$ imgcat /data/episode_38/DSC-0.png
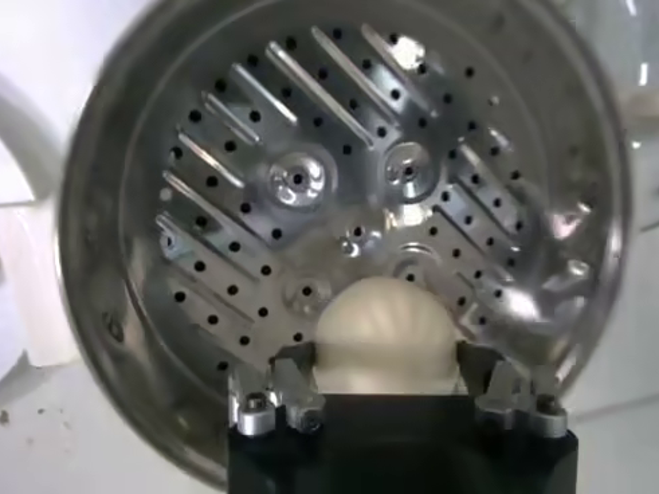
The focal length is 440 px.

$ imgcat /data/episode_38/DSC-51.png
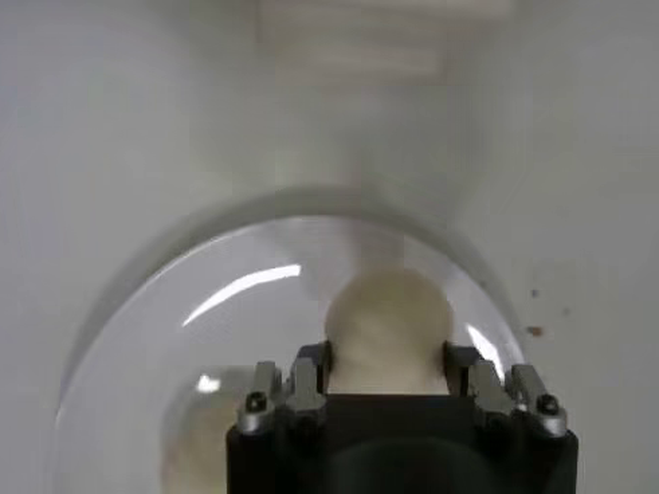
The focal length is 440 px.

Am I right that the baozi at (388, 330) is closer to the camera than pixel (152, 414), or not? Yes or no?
yes
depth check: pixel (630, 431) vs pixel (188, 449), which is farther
pixel (630, 431)
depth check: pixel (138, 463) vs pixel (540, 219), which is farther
pixel (540, 219)
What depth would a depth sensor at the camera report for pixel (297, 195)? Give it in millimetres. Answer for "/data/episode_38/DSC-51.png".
331 millimetres
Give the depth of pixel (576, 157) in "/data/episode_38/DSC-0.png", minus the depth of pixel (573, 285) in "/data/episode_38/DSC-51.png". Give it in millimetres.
-91 millimetres
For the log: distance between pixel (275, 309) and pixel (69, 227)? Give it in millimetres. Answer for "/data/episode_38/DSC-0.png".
127 millimetres
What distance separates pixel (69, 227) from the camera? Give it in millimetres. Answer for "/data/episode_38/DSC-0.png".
200 millimetres
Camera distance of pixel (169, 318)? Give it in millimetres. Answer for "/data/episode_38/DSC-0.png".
268 millimetres
